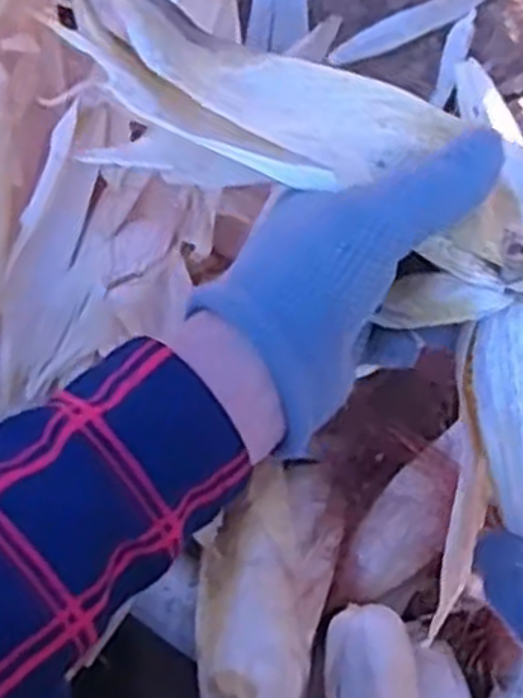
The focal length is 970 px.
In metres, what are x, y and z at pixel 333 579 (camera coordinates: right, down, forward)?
(0.049, 0.157, 0.653)

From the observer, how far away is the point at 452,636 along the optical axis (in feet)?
2.164

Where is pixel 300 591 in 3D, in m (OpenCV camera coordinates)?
(0.026, 0.159, 0.628)

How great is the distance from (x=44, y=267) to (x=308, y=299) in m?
0.379

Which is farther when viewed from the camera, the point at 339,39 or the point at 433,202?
the point at 339,39

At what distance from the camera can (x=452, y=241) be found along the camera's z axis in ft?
1.101

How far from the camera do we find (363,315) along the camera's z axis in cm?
33.1

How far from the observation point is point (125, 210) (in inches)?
25.59

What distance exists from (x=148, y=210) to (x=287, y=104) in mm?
289

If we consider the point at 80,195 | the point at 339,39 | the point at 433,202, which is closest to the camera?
the point at 433,202

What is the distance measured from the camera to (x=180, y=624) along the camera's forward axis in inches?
26.66

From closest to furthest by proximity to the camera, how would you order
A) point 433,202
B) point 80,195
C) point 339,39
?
point 433,202 < point 80,195 < point 339,39

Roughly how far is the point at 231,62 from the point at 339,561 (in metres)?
0.375

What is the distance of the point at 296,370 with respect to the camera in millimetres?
314

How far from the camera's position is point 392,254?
1.068 ft

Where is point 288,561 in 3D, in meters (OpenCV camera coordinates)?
(0.018, 0.141, 0.638)

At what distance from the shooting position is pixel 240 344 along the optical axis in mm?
299

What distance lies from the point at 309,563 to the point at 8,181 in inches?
12.12

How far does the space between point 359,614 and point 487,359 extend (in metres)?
0.329

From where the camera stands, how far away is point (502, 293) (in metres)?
0.343

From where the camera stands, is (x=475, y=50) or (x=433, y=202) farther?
(x=475, y=50)
